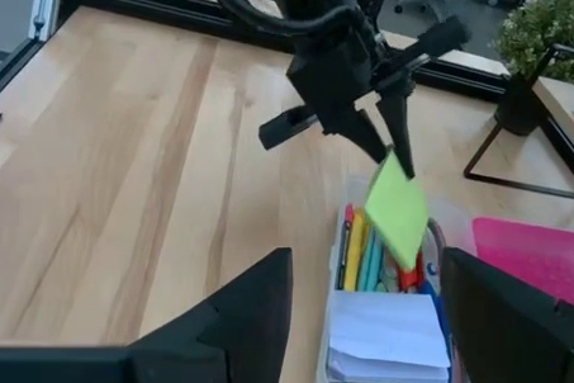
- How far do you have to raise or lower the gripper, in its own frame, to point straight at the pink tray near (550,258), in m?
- Down 0.162 meters
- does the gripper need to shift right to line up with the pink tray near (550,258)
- Yes
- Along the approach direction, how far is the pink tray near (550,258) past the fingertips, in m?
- Approximately 0.284 meters
